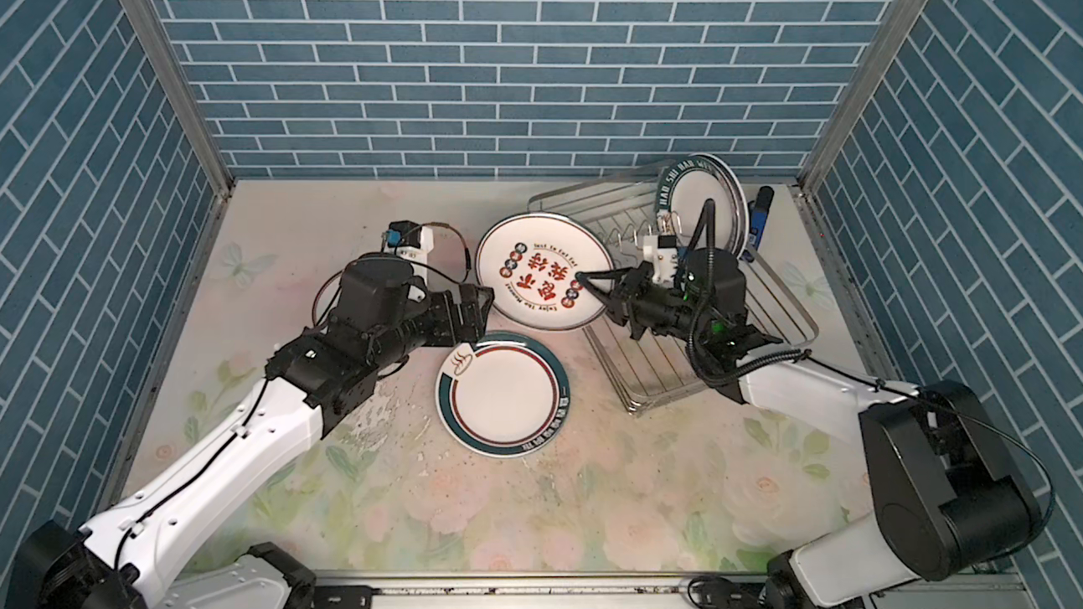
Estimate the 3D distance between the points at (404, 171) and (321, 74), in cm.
26.2
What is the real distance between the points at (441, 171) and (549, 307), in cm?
52.3
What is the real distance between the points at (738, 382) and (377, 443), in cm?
51.0
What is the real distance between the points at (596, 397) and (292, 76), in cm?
74.6
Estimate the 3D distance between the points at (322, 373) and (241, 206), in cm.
76.3
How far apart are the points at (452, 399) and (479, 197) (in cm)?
44.0
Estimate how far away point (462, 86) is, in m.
1.105
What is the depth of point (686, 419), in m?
0.921
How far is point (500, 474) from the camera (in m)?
0.872
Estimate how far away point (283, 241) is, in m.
1.137
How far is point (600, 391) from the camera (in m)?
0.954
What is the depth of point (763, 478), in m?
0.867
